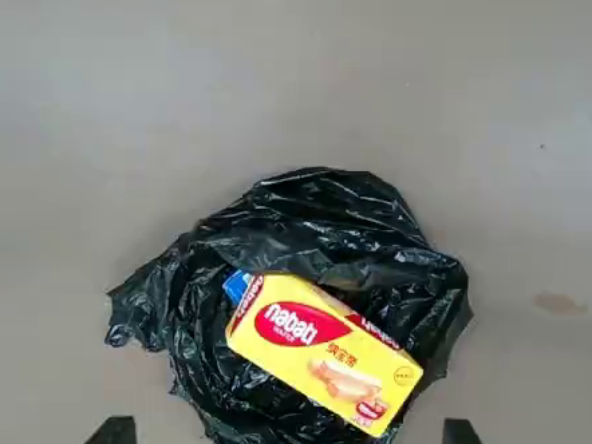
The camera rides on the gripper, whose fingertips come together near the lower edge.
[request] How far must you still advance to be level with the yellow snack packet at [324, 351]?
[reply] about 39 centimeters
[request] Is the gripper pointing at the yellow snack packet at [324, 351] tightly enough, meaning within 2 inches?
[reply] nope
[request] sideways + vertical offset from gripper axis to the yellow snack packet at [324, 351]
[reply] right by 1 centimeter, down by 10 centimeters
